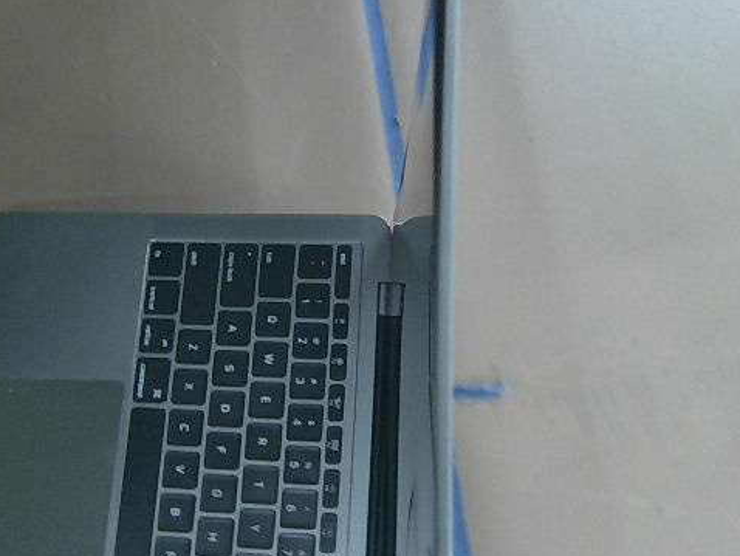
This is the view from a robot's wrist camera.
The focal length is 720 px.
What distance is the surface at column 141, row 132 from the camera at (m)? I'd estimate 0.409 meters.
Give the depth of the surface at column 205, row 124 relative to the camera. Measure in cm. The camera is 41.4 centimeters from the surface at column 205, row 124.
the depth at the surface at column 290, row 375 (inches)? Close to 13.2 inches.
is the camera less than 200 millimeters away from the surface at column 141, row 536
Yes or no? No.
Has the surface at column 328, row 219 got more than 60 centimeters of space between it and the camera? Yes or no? No.
